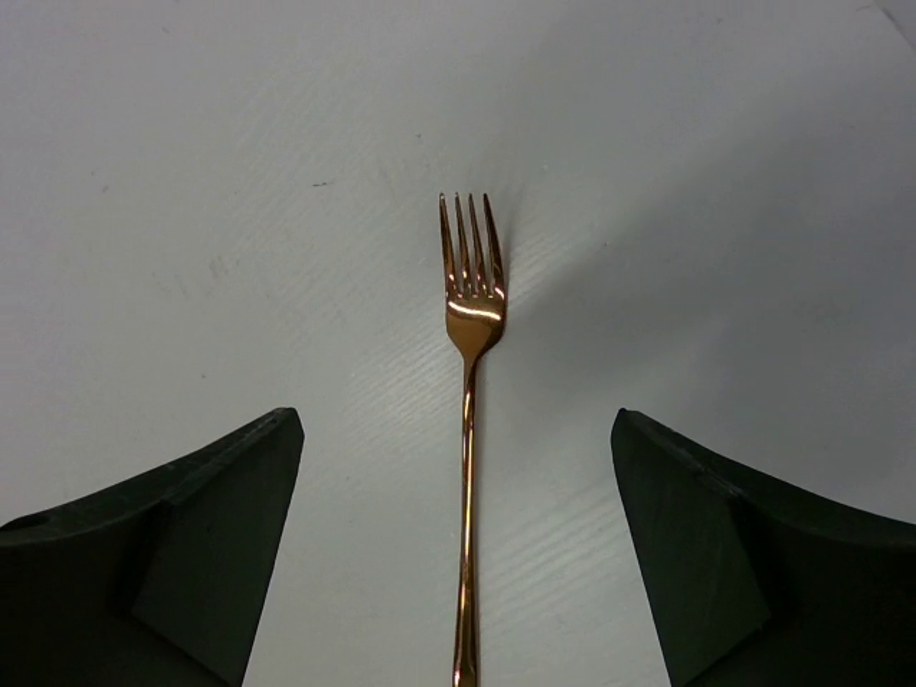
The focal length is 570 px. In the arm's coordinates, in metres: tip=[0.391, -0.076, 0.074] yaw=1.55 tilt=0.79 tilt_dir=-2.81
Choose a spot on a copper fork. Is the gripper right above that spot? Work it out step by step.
Copper fork: pixel (470, 430)
Where the gripper would land: (517, 373)
Gap right in the image ≈ -0.019 m
Gap up in the image ≈ -0.023 m
Image right, in the arm's axes = (cos(yaw), sin(yaw)) = (cos(1.55), sin(1.55)) = (0.021, 1.000)
Image up, in the arm's axes = (-sin(yaw), cos(yaw)) = (-1.000, 0.021)
Move = gap right × image right + gap up × image up = -0.019 × (0.021, 1.000) + (-0.023) × (-1.000, 0.021) = (0.023, -0.019) m
Goal = tip + move = (0.391, -0.076) + (0.023, -0.019) = (0.414, -0.095) m
Length of the move = √(0.023² + (-0.019)²) = 0.030 m
Lined up (within 0.02 m)? 0.030 ≥ 0.02, so no
